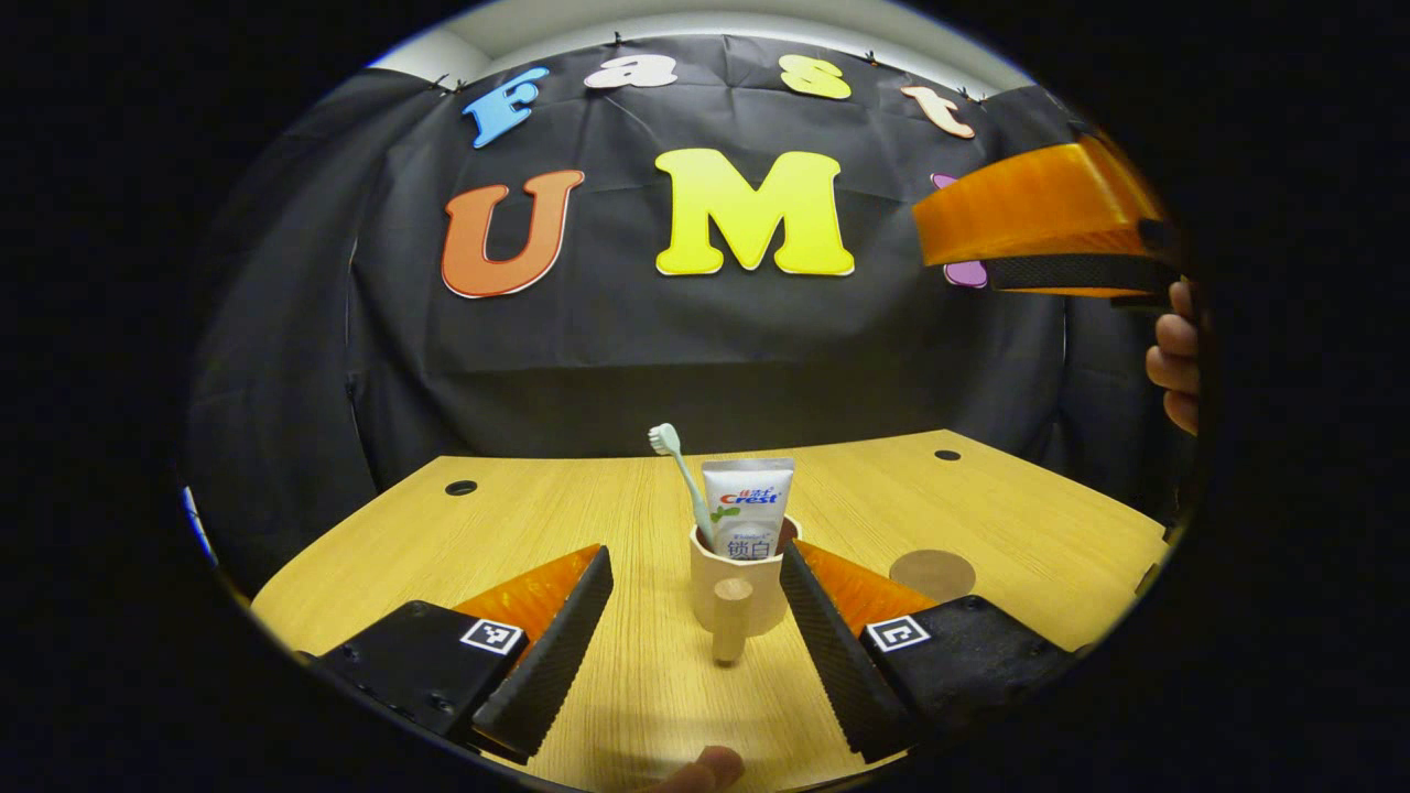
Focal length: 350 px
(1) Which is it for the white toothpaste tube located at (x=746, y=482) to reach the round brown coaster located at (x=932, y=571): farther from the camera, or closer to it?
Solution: farther
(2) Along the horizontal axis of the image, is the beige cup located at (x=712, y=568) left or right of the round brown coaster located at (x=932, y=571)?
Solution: left
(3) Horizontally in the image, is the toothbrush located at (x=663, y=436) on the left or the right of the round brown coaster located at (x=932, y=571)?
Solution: left
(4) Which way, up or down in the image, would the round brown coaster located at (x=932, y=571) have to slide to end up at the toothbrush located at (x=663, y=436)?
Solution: up
